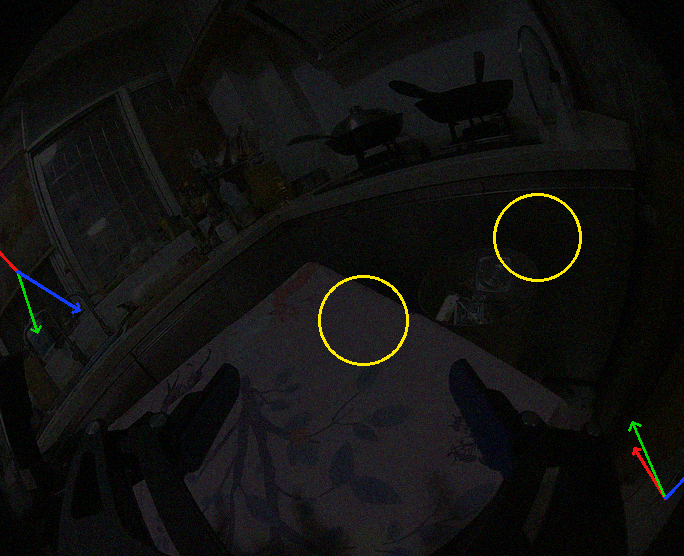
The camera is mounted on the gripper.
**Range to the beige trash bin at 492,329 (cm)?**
30.6 cm

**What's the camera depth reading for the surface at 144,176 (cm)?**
105.4 cm

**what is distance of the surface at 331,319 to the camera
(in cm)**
42.7 cm

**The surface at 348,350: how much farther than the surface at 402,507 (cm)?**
18.7 cm

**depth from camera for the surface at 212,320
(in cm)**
80.9 cm

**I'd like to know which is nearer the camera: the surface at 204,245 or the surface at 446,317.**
the surface at 446,317

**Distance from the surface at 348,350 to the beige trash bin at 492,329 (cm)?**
19.8 cm

